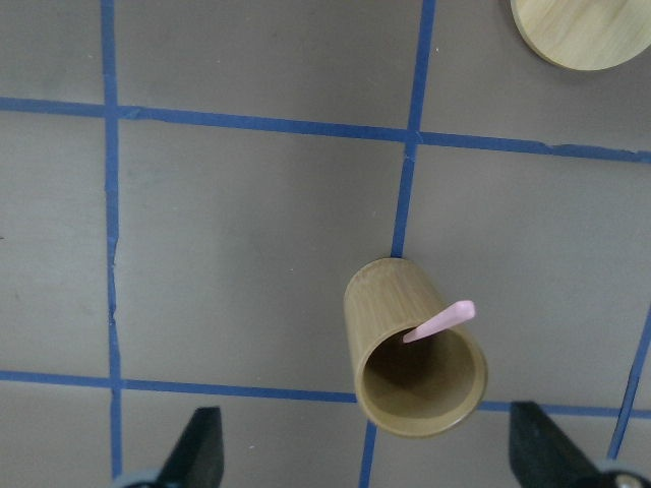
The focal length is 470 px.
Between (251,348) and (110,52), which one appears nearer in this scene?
(110,52)

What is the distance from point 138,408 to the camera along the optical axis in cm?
43.7

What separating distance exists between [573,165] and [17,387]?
52.4 cm

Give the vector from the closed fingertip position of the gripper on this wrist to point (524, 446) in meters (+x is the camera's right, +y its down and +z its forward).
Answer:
(0.045, 0.000, -0.025)

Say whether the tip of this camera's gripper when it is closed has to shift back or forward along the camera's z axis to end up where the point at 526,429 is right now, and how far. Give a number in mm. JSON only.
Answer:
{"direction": "back", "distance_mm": 27}

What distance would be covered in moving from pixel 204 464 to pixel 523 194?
346 millimetres

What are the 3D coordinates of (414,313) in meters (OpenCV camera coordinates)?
(0.054, 0.043, 0.294)

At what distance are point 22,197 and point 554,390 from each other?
496mm

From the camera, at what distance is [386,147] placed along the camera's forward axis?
38.0 cm

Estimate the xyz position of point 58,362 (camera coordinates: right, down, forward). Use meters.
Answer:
(-0.241, 0.106, 0.423)

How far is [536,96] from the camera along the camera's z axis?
14.65 inches

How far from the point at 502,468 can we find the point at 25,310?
1.531ft

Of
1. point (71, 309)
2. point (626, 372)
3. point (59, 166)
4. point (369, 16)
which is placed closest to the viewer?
point (369, 16)

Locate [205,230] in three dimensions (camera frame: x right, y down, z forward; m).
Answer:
(-0.101, -0.012, 0.394)

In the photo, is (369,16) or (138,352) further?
(138,352)

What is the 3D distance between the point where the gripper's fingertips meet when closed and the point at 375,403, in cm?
15.9

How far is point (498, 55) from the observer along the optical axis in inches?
14.31

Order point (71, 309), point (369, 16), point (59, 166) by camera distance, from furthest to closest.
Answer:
1. point (71, 309)
2. point (59, 166)
3. point (369, 16)

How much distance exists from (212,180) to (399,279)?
169mm

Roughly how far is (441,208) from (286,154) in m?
0.136

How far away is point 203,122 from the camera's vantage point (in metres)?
0.372

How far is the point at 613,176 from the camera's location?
39.0cm

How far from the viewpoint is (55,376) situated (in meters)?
0.427

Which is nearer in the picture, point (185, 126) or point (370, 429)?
point (185, 126)

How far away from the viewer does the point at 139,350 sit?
422 mm

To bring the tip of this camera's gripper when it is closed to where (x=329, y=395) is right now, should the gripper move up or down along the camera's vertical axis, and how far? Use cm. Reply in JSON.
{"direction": "down", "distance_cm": 8.3}

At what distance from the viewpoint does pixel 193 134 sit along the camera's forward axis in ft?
1.226
